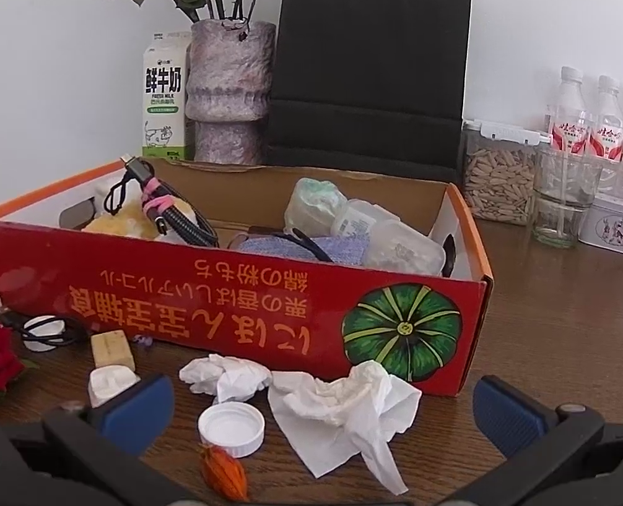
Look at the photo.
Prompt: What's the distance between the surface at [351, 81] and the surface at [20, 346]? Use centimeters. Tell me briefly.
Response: The straight-line distance between the surface at [351, 81] and the surface at [20, 346] is 49.0 centimeters.

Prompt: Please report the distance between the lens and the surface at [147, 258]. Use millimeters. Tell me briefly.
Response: The depth of the surface at [147, 258] is 239 millimeters.

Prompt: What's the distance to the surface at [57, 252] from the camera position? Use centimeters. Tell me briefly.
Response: The estimated depth of the surface at [57, 252] from the camera is 25.2 centimeters.

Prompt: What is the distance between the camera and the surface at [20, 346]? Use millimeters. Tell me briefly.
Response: The distance from the camera to the surface at [20, 346] is 253 millimeters.

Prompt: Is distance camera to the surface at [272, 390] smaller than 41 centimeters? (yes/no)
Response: Yes.

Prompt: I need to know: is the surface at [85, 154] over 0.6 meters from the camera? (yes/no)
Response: Yes.

